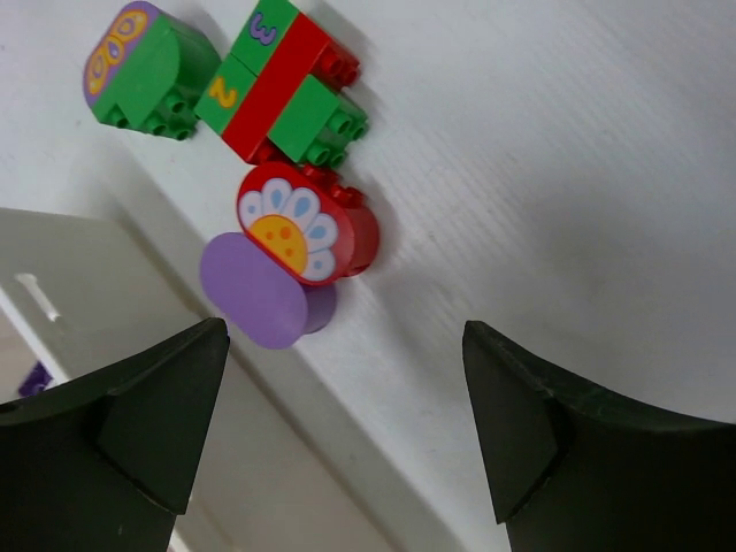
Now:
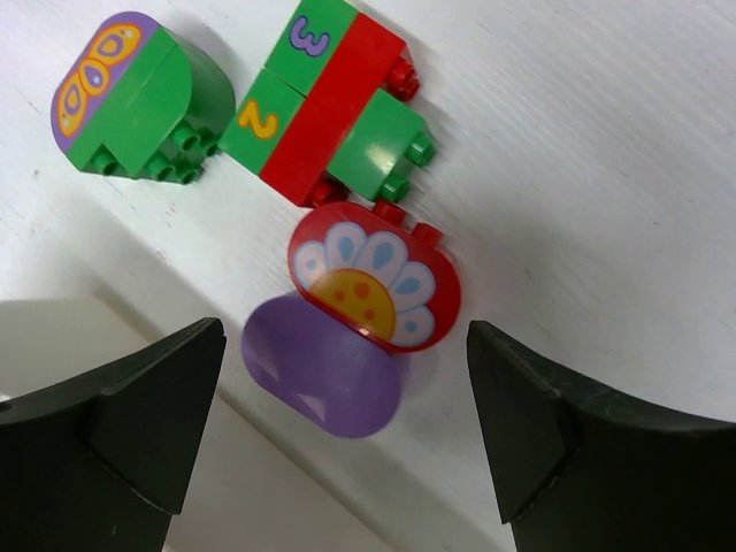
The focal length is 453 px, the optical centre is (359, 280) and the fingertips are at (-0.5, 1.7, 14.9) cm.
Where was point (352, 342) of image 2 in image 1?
[276, 273]
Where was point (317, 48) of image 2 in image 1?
[268, 39]
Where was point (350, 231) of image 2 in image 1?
[280, 186]
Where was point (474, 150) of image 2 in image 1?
[397, 129]
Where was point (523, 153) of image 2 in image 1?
[436, 135]
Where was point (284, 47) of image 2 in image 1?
[245, 36]
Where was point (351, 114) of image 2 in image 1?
[287, 93]
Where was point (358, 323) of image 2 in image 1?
[281, 258]
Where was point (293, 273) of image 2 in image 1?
[239, 214]
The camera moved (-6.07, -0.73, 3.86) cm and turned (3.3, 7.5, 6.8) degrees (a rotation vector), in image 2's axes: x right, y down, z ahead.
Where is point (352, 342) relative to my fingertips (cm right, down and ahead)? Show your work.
Match in image 1: (276, 273)
Lens distortion: small
With the camera's turn undone = (276, 273) rotated by (-3.3, -7.5, -6.8) degrees = (214, 313)
Parallax in x = 214 - 352 = -138 px
Pixels from centre = 214 - 359 = -145 px
Depth = (focal length × move right - pixels from centre × move ahead) / parallax = (453 × (-6.07) - (-145) × 3.86) / (-138) = (-2749.71 - (-559.7)) / (-138) = -2190.01 / (-138) = 15.9 cm
Right of the camera = (x - centre x) × depth / focal length = (352 - 359) × 15.9 / 453 = -0.2 cm
Down from the camera = (y - centre y) × depth / focal length = (342 - 280) × 15.9 / 453 = 2.2 cm
From the fingertips = (right, down, depth) - fingertips = (-0.2, 2.2, 15.9) - (-0.5, 1.7, 14.9) = (0.3, 0.5, 1.0) cm
Would the fingertips close on that exact spot? maybe
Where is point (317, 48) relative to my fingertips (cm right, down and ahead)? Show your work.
Match in image 1: (268, 39)
Lens distortion: small
With the camera's turn undone = (268, 39) rotated by (-3.3, -7.5, -6.8) degrees = (181, 79)
Parallax in x = 181 - 317 = -136 px
Pixels from centre = 181 - 359 = -178 px
Depth = (focal length × move right - pixels from centre × move ahead) / parallax = (453 × (-6.07) - (-178) × 3.86) / (-136) = (-2749.71 - (-687.08)) / (-136) = -2062.63 / (-136) = 15.2 cm
Right of the camera = (x - centre x) × depth / focal length = (317 - 359) × 15.2 / 453 = -1.4 cm
Down from the camera = (y - centre y) × depth / focal length = (48 - 280) × 15.2 / 453 = -7.8 cm
From the fingertips = (right, down, depth) - fingertips = (-1.4, -7.8, 15.2) - (-0.5, 1.7, 14.9) = (-0.9, -9.5, 0.3) cm
Would the fingertips close on that exact spot? no
